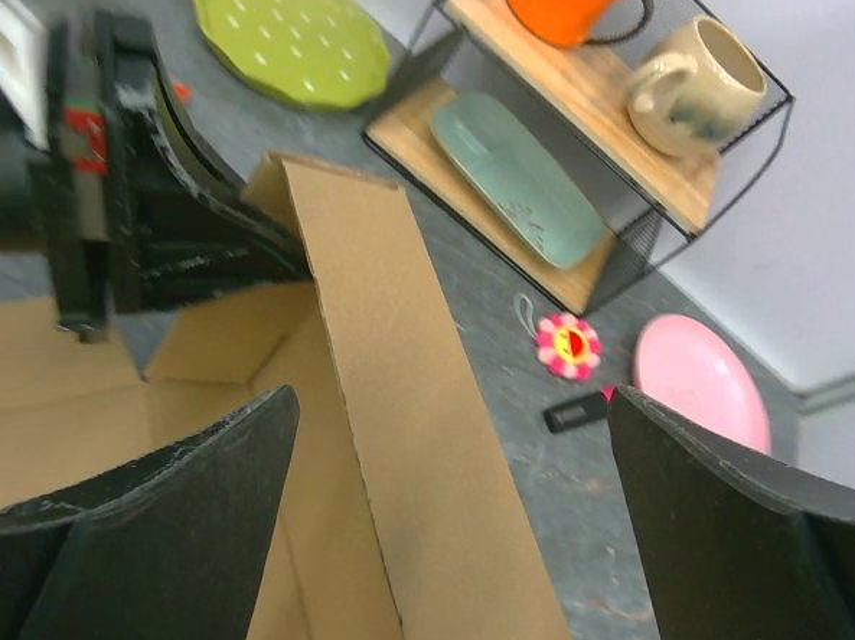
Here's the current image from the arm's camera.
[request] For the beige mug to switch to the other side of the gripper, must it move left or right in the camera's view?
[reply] Left.
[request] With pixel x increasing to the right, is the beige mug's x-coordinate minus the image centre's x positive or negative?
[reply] Positive.
